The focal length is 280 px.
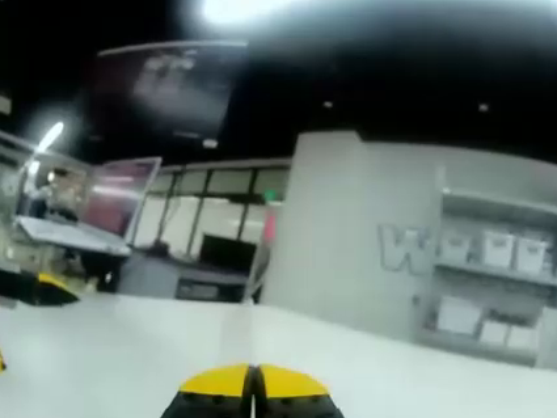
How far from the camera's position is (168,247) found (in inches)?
104.30

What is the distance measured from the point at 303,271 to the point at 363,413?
8.626 feet

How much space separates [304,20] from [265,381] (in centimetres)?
246.5

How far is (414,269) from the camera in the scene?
2.51 metres

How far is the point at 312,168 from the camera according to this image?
3.20 meters

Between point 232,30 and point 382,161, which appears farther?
point 382,161

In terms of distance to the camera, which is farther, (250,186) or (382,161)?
(250,186)

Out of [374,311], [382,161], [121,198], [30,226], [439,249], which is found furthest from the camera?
[382,161]

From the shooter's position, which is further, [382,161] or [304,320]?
[382,161]

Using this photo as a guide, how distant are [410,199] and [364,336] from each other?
82.58 inches

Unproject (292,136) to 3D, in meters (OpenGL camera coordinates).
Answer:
(0.209, 0.982, -3.692)

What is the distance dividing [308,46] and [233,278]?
2371 mm

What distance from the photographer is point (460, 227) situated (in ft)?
7.50

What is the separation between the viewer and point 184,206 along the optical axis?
4.70 m

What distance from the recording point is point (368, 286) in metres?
2.64

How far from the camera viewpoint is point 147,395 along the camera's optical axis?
23.7 centimetres

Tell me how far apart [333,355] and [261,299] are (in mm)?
2459

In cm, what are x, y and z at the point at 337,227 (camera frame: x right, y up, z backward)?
(63.6, -18.9, -293.1)

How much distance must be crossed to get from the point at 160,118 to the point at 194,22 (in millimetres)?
2104

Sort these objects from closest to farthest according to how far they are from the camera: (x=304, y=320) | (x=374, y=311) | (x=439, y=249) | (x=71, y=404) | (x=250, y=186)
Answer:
(x=71, y=404), (x=304, y=320), (x=439, y=249), (x=374, y=311), (x=250, y=186)

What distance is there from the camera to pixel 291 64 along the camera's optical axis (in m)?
2.48

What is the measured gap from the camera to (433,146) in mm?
2727

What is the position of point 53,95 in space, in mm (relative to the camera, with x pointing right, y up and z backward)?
(-3528, 2000, -3096)
